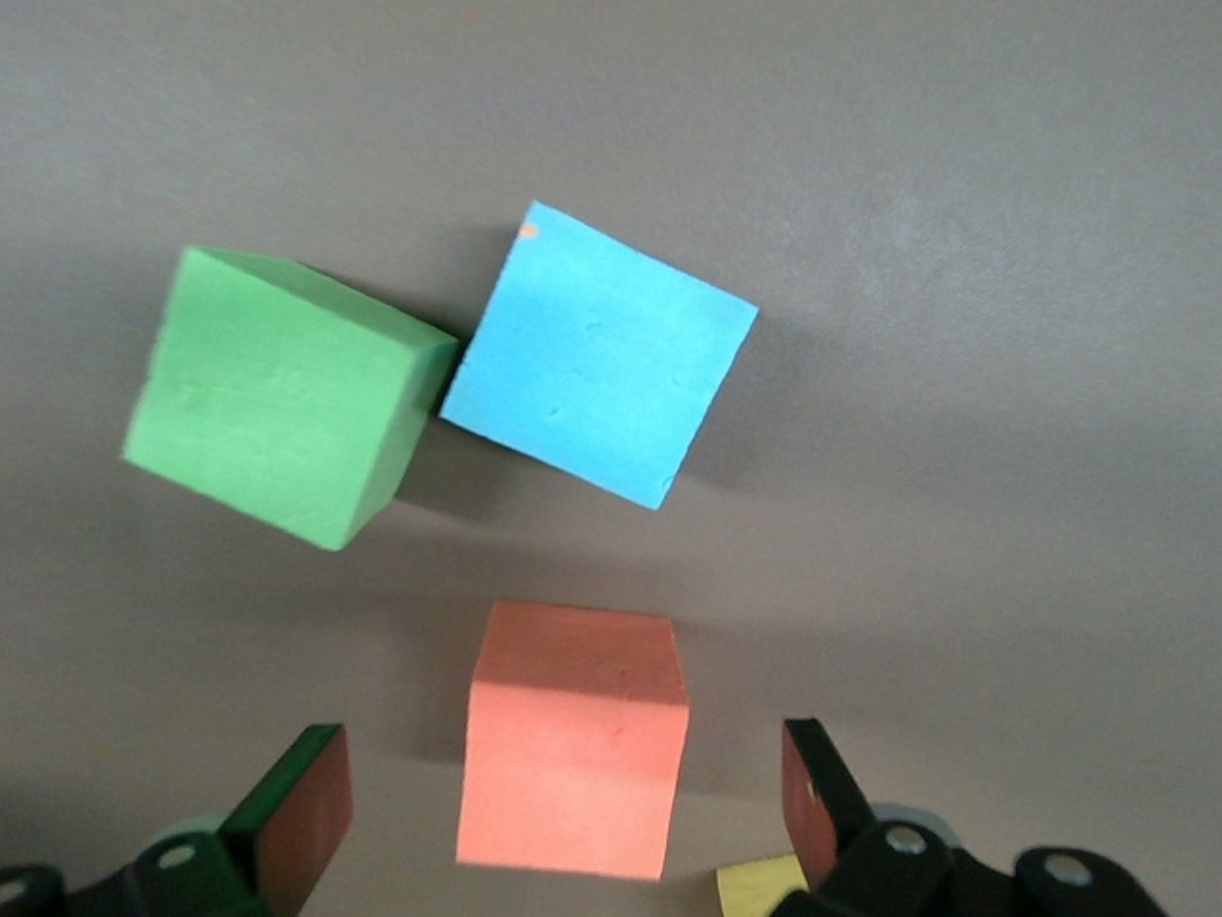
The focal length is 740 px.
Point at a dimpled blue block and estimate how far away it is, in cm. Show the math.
Location: (600, 354)
Edge pixels: (487, 307), (705, 414)
Span in pixels = sqrt((705 - 487)**2 + (414 - 307)**2) = 243 px
Real span ~ 6.0 cm
Distance = focal length * real span / span in pixels = 740 * 6.0 / 243 = 18.3 cm
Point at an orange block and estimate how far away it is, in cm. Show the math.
Location: (579, 698)
Edge pixels: (564, 869), (587, 611)
Span in pixels = sqrt((587 - 564)**2 + (869 - 611)**2) = 259 px
Real span ~ 7.9 cm
Distance = focal length * real span / span in pixels = 740 * 7.9 / 259 = 22.6 cm
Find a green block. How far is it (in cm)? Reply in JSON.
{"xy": [291, 396], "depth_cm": 18.7}
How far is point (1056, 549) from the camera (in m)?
0.257
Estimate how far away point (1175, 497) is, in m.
0.253
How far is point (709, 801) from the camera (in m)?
0.279
